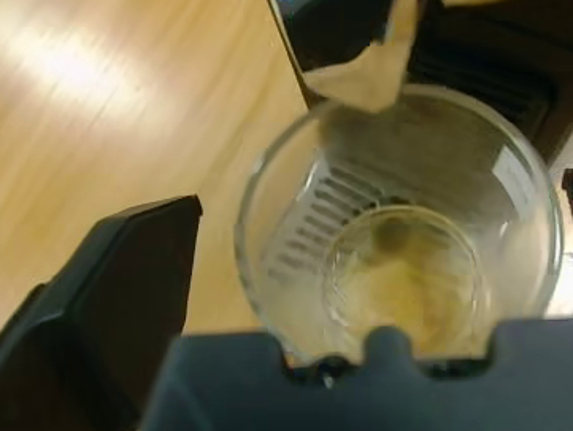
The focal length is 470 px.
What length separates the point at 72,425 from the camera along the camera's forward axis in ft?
0.274

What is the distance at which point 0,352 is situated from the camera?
0.074 metres

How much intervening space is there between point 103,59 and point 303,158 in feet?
0.646

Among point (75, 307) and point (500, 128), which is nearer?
point (75, 307)

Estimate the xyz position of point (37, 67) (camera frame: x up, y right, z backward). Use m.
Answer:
(0.079, -0.132, -0.287)

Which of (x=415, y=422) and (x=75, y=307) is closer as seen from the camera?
(x=415, y=422)

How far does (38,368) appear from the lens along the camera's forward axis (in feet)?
0.255

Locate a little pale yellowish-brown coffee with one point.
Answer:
(402, 288)

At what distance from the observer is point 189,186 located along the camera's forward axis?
0.242 meters

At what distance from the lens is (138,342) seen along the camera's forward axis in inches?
3.71

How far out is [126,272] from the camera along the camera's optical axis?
9.4 centimetres

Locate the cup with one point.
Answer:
(400, 234)

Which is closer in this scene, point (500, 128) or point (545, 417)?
point (545, 417)

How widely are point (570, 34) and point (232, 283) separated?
17.0cm

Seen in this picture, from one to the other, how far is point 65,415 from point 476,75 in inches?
4.12

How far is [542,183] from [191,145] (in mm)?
186

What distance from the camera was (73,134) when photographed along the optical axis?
0.266 metres

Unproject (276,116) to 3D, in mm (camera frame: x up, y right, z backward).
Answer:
(50, -4, -244)

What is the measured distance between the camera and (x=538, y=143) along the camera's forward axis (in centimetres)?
11.9
